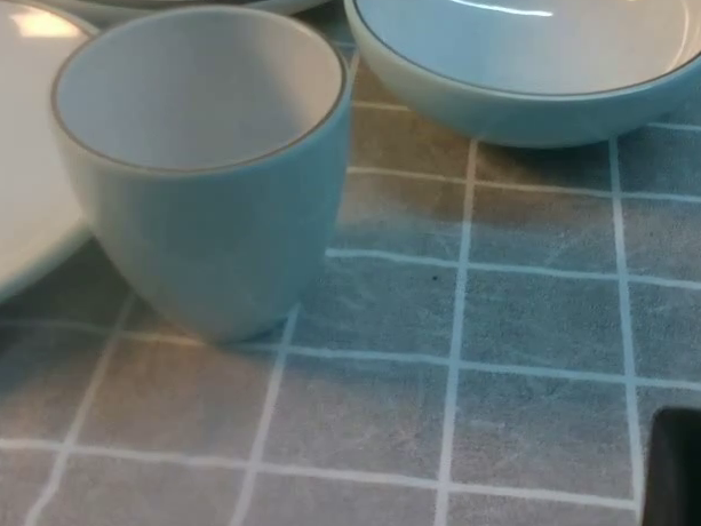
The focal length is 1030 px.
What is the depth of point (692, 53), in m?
0.33
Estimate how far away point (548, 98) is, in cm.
31.0
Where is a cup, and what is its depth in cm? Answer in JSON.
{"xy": [204, 169], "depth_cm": 22.9}
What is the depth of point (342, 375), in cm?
27.8
